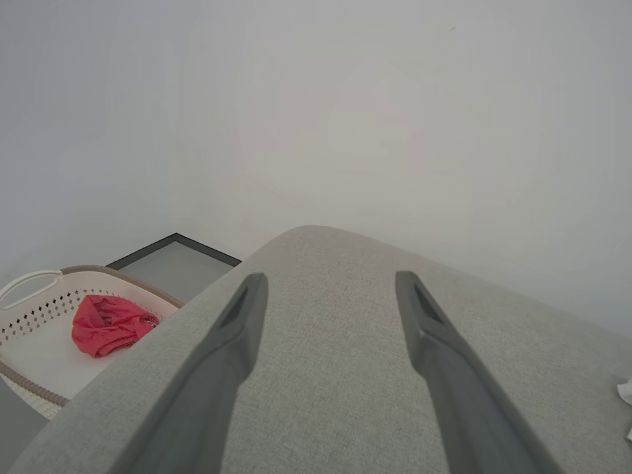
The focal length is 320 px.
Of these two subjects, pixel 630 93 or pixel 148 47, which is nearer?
pixel 630 93

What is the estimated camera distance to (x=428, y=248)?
747mm

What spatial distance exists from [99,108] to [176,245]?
516mm

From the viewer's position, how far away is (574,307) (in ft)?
2.19

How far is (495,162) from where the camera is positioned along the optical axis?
2.001 feet

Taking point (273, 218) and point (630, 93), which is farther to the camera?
point (273, 218)

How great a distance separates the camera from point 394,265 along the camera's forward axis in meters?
0.46

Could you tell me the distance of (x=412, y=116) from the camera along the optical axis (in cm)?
63.0

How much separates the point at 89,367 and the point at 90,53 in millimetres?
573

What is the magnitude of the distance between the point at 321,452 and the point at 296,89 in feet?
2.19

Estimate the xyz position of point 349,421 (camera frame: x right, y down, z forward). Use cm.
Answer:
(2.6, 14.5, 25.5)

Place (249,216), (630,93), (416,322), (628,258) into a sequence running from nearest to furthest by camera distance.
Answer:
(416,322), (630,93), (628,258), (249,216)

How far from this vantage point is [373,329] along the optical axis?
34.0 centimetres

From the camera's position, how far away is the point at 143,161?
0.84 m

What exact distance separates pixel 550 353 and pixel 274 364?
307 mm

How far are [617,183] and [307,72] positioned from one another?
63.7cm

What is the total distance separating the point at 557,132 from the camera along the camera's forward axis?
0.55m

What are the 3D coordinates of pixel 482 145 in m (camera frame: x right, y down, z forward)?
(0.323, -0.177, 0.605)

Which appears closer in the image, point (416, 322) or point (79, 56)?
point (416, 322)

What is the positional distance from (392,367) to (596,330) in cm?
32.4

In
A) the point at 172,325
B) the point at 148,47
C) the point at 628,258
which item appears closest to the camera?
the point at 172,325

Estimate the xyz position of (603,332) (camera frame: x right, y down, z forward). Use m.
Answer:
(0.384, 0.128, 0.404)

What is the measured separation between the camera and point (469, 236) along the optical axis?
698 millimetres
